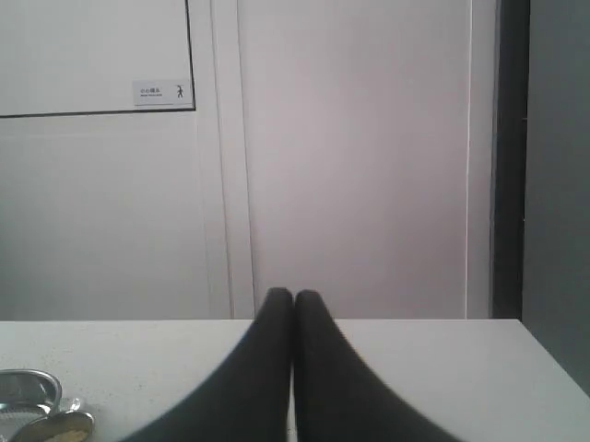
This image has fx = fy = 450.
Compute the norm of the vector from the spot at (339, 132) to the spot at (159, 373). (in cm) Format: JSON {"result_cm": 70.9}
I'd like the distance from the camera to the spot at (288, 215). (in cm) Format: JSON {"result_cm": 117.7}
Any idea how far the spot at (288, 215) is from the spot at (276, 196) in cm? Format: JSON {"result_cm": 5.7}
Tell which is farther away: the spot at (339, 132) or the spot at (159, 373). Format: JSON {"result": "spot at (339, 132)"}
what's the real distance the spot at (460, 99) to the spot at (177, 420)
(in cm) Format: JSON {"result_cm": 111.9}
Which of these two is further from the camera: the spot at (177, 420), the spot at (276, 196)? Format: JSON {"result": "spot at (276, 196)"}
